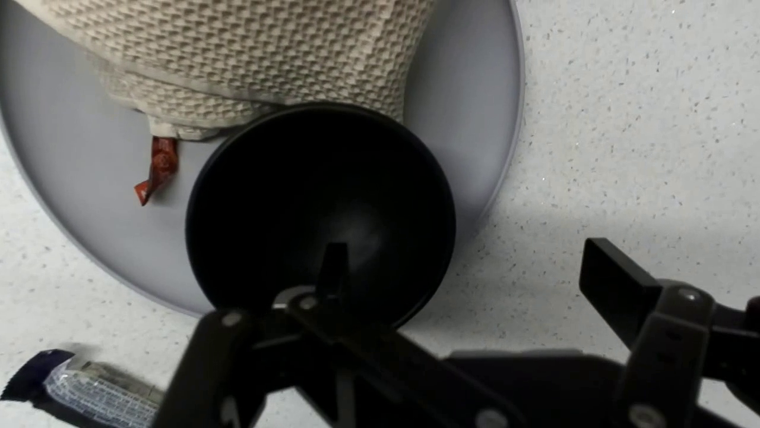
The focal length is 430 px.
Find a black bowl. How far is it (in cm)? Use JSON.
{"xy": [325, 177], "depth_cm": 22.5}
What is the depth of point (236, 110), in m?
0.216
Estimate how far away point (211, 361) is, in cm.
9.4
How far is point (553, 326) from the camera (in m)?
0.308
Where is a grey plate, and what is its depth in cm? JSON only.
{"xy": [78, 138], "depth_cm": 22.7}
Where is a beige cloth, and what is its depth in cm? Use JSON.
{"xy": [204, 61], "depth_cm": 18.8}
